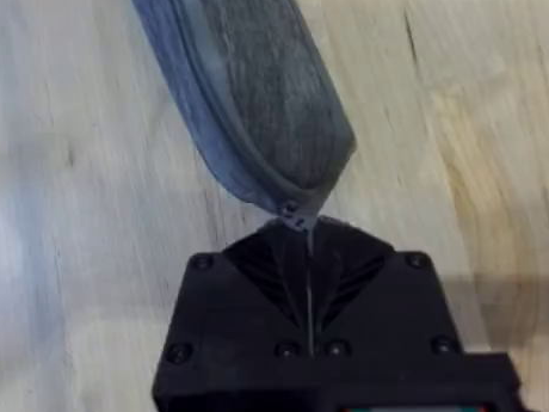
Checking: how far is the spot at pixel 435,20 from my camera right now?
About 23.8 cm.

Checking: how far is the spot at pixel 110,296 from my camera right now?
About 26.1 cm.

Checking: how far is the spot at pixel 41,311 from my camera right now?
About 26.7 cm.

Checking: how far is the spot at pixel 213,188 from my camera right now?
About 25.4 cm.

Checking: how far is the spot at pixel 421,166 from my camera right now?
About 23.4 cm.

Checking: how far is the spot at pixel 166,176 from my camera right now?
About 26.0 cm.

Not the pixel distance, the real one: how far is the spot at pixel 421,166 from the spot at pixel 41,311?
About 23.4 cm.

